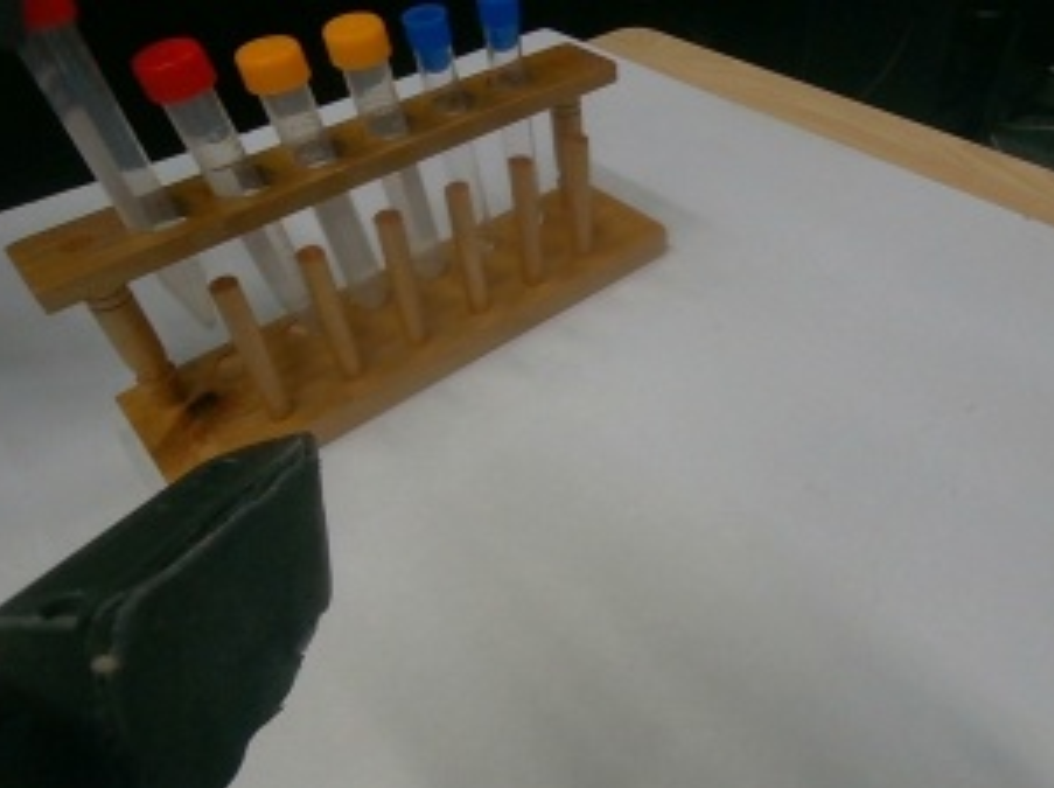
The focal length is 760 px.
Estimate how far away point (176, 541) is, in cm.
6.3
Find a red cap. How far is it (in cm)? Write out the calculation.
Location: (173, 71)
Edge pixels: (145, 84), (204, 55)
Apparent span = √((204 − 145)² + (84 − 55)²) = 66 px
True span ≈ 2.0 cm
Distance = focal length × true span ÷ apparent span = 760 × 2.0 ÷ 66 = 23.0 cm
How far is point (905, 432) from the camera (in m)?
0.29
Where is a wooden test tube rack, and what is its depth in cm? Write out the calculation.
Location: (288, 379)
Edge pixels: (314, 170), (398, 400)
Apparent span = √((398 − 314)² + (400 − 170)²) = 245 px
True span ≈ 9.0 cm
Distance = focal length × true span ÷ apparent span = 760 × 9.0 ÷ 245 = 27.9 cm
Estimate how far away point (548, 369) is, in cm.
32.2
